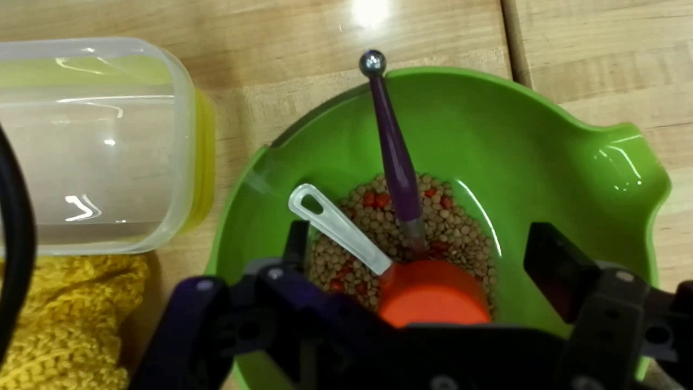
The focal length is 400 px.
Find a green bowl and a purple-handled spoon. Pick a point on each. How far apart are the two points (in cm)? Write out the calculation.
Green bowl: at (535, 167), depth ~ 20.6 cm
Purple-handled spoon: at (400, 175), depth ~ 18.9 cm
Gap across the image ~ 7.2 cm
Depth gap = 20.6 - 18.9 = 1.7 cm
Total distance = sqrt(gap across the image**2 + depth gap**2) = sqrt(7.2**2 + 1.7**2) = 7.4 cm
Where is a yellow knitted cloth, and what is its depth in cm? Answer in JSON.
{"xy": [87, 287], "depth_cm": 23.0}
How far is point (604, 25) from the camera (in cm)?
25.6
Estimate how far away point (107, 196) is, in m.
0.28
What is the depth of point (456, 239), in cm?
24.2
